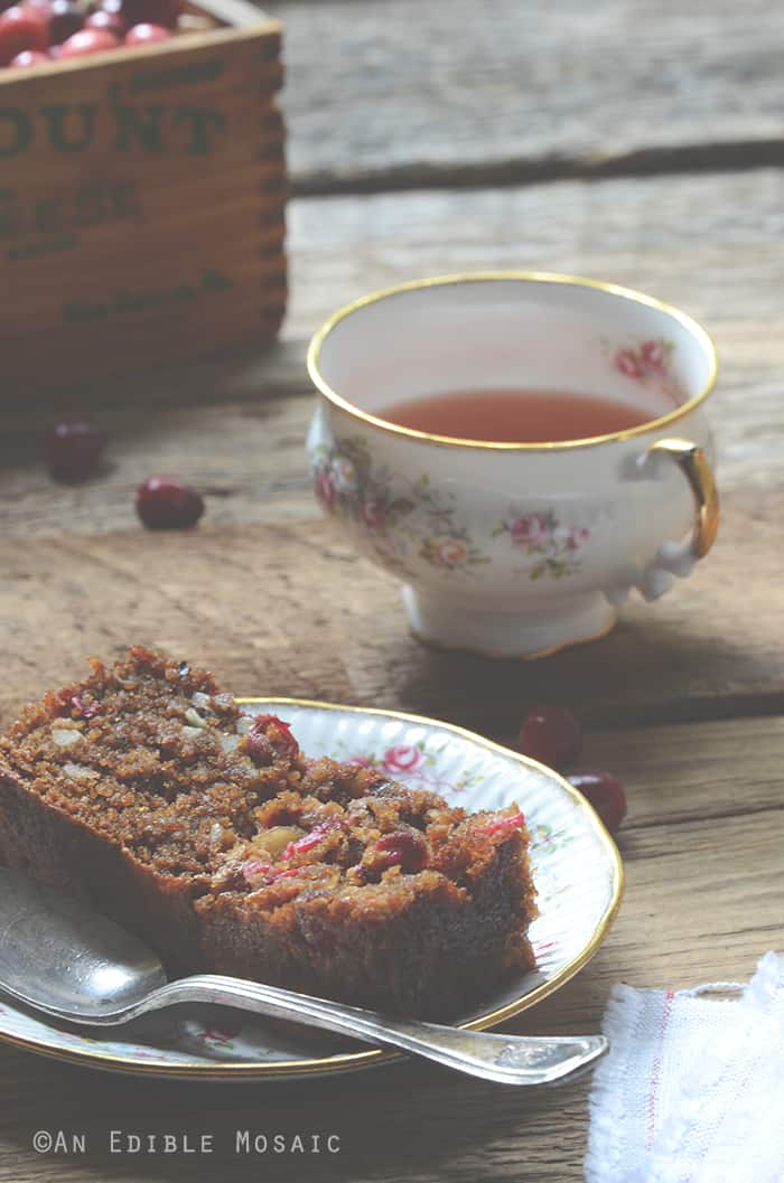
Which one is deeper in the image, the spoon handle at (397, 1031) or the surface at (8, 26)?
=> It's the surface at (8, 26).
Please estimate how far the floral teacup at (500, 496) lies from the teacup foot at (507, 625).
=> Somewhere around 4.4cm.
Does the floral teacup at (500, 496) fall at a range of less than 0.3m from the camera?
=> nope
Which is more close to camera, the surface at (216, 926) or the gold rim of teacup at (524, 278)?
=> The surface at (216, 926), I think.
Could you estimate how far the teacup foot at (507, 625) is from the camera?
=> Around 62.9cm.
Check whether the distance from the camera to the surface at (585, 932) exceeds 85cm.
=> nope
